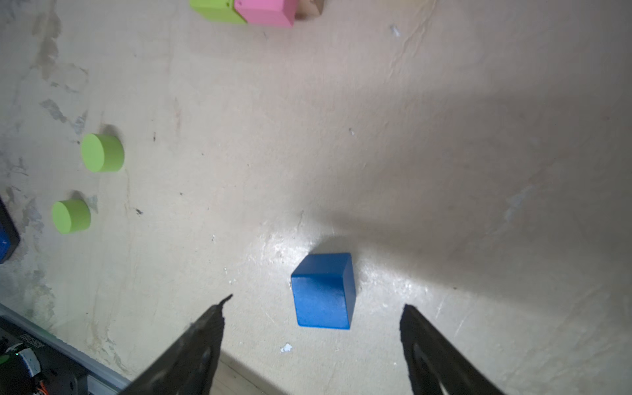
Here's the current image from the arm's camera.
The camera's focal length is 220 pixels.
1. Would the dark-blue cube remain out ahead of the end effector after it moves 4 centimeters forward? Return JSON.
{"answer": false}
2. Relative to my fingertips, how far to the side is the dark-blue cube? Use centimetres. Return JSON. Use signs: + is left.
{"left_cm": -0.7}
